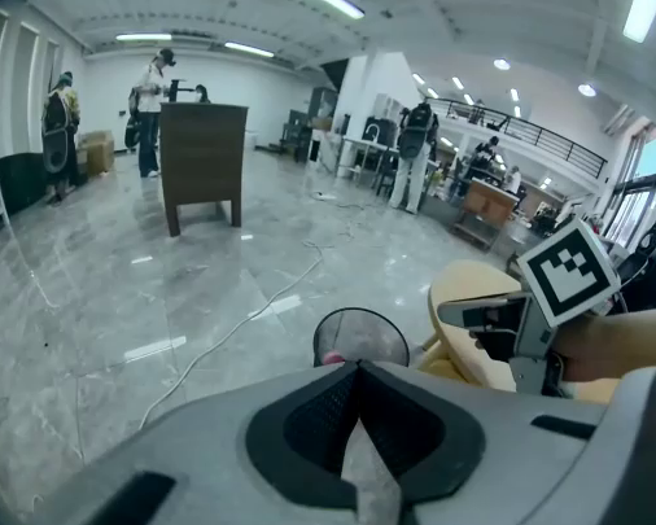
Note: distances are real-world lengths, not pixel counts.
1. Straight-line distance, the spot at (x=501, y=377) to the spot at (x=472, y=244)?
2529 mm.
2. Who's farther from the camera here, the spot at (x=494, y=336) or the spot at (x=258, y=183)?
The spot at (x=258, y=183).
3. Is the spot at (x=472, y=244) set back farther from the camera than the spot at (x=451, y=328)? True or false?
True.
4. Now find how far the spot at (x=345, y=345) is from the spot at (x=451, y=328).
407 mm.
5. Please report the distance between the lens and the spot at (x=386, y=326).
512 mm.
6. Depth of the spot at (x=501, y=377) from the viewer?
190 mm.
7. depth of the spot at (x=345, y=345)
607 mm.
